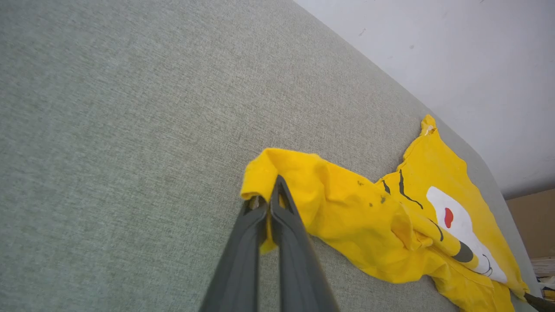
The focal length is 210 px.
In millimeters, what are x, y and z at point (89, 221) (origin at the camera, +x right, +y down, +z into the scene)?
(-103, 39, 113)

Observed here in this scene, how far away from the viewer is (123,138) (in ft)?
0.433

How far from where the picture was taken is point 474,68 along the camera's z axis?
21.22 inches

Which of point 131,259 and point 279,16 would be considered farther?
point 279,16

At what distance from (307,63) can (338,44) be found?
0.345ft

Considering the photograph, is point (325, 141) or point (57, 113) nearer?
point (57, 113)

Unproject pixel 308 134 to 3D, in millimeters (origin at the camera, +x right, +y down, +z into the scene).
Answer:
(31, -15, 203)

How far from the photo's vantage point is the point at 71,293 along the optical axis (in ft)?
0.334

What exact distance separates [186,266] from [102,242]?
0.048 m

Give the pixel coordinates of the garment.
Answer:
[346, 217]

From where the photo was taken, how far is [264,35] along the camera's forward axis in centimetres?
24.0

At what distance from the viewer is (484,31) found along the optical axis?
46.8 centimetres

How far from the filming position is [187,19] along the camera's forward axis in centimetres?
19.1

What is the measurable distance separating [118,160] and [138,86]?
0.178 feet

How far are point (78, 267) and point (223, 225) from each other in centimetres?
7.9

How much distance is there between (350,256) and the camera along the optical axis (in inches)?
6.59

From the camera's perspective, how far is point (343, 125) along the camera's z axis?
23.3 centimetres

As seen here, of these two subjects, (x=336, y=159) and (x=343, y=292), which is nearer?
(x=343, y=292)
